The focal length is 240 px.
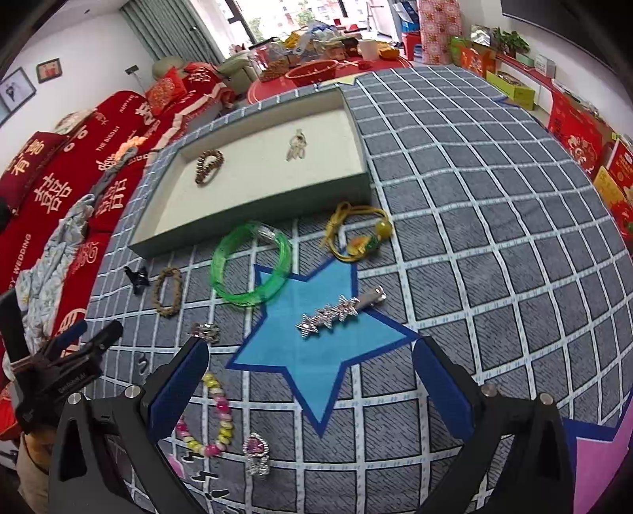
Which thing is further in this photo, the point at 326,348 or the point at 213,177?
the point at 213,177

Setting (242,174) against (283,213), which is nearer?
(283,213)

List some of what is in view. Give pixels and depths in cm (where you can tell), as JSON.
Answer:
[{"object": "checked table", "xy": [474, 237], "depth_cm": 15.2}, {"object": "pink-stone ring", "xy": [257, 454]}, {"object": "yellow cord bracelet", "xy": [356, 233]}, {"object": "silver ring", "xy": [206, 332]}, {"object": "pink-and-yellow bead bracelet", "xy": [215, 419]}, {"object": "pale pendant", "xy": [297, 146], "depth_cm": 26.5}]

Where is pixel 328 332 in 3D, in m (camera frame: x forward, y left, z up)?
(0.158, -0.012, -0.041)

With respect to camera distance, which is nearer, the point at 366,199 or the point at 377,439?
the point at 377,439

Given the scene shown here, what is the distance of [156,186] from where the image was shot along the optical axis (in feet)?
0.978

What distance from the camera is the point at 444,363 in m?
0.079

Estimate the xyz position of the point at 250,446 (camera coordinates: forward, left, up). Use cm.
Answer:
(12.8, 4.0, -11.8)

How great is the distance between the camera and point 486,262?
14.2 cm

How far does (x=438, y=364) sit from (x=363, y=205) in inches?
5.66

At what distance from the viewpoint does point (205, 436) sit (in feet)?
0.474

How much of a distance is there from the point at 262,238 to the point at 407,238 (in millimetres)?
121

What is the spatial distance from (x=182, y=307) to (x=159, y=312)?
0.033 m

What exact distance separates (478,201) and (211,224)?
0.240 m

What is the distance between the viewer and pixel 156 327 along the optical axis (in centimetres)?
21.1

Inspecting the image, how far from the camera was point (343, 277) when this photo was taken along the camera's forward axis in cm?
17.3

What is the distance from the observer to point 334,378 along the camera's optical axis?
143mm

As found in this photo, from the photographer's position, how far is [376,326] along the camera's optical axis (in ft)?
0.492
